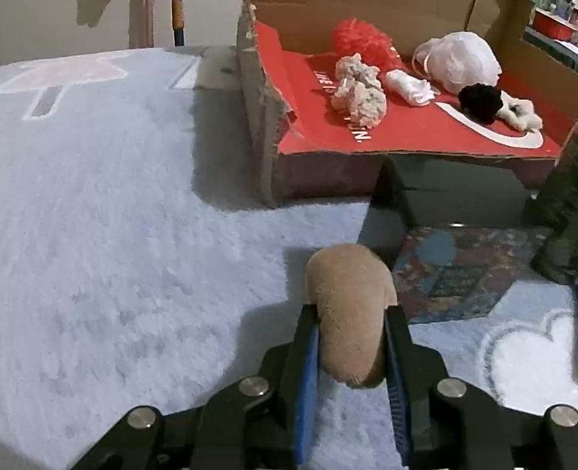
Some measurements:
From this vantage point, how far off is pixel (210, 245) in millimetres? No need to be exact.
The camera is separated from pixel (210, 245) by 186 millimeters.
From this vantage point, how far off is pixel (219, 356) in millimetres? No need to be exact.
The camera is separated from pixel (219, 356) by 145 millimeters.
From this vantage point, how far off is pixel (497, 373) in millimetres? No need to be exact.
The camera is separated from pixel (497, 373) by 146 millimeters.
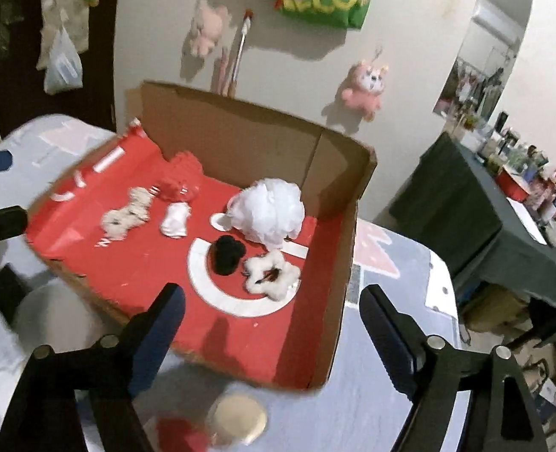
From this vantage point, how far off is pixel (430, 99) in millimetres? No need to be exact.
The camera is separated from pixel (430, 99) by 929 millimeters.
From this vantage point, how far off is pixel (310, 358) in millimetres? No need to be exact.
The camera is separated from pixel (310, 358) by 238 millimeters.
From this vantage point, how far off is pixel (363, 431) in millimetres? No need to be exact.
The camera is separated from pixel (363, 431) by 200 millimeters.
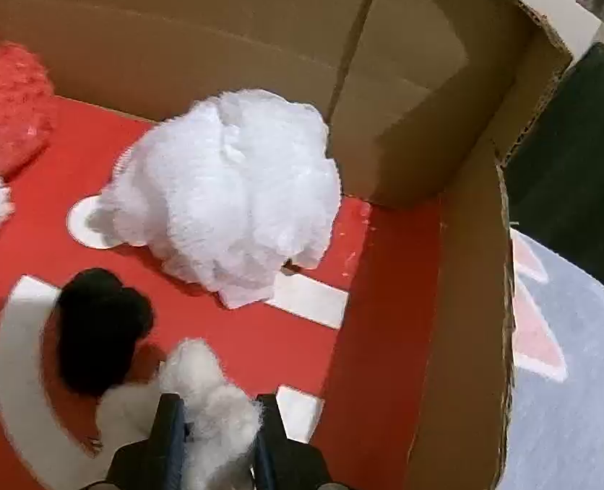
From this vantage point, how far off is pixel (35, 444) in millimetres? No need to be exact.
The camera is separated from pixel (35, 444) by 128 millimeters.
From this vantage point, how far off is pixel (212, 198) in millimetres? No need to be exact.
The camera is separated from pixel (212, 198) by 154 millimeters.
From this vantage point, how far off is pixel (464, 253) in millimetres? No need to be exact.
The camera is separated from pixel (464, 253) by 174 millimeters.
